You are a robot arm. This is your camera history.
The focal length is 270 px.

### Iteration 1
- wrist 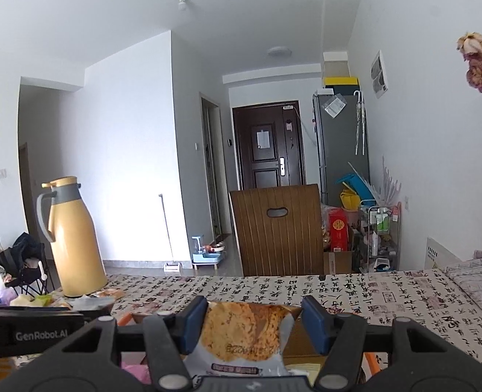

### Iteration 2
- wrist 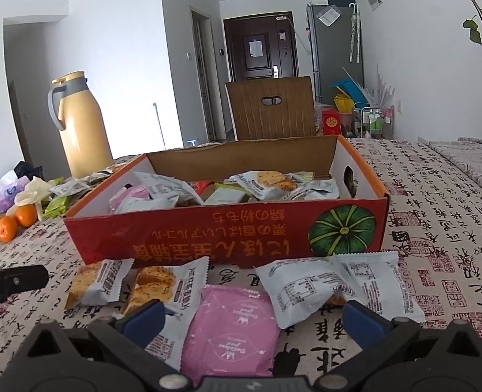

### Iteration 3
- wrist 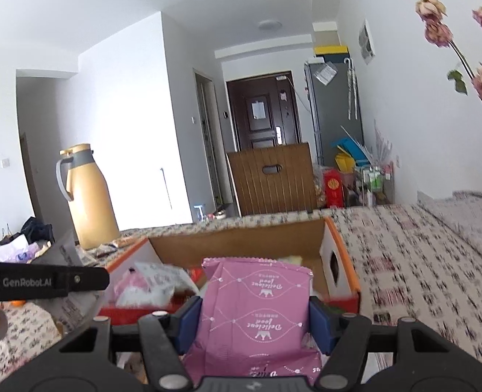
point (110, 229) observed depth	2.4 ft.
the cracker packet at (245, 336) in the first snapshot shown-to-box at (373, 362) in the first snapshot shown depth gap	0.3 ft.
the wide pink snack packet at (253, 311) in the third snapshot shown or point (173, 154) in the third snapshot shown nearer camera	The wide pink snack packet at (253, 311) in the third snapshot shown.
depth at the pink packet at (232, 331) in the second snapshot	0.5 ft.
